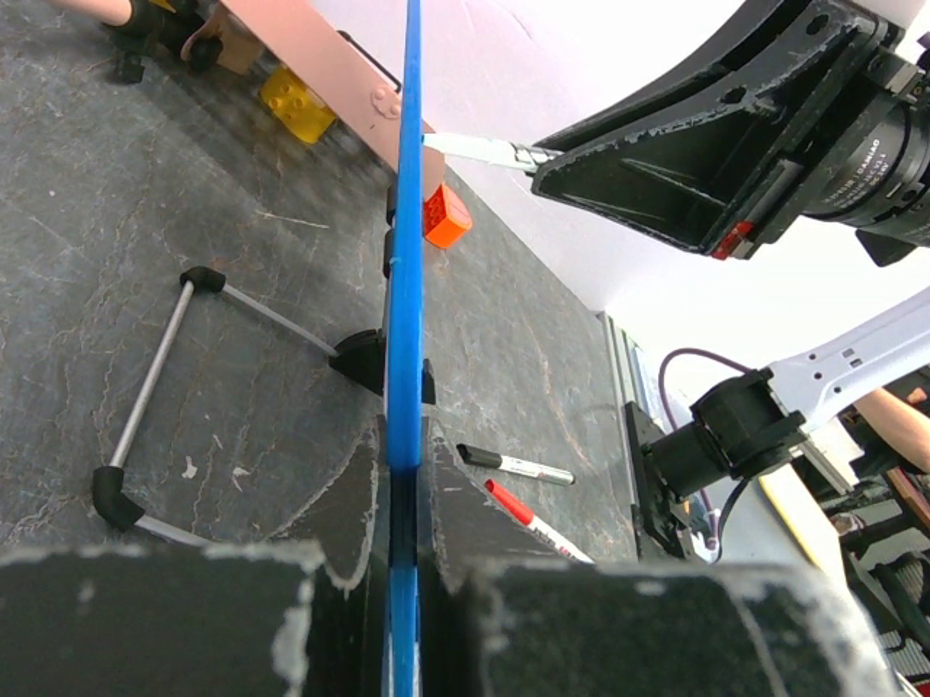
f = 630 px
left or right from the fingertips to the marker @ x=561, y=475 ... right
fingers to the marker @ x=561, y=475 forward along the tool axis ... 6 inches
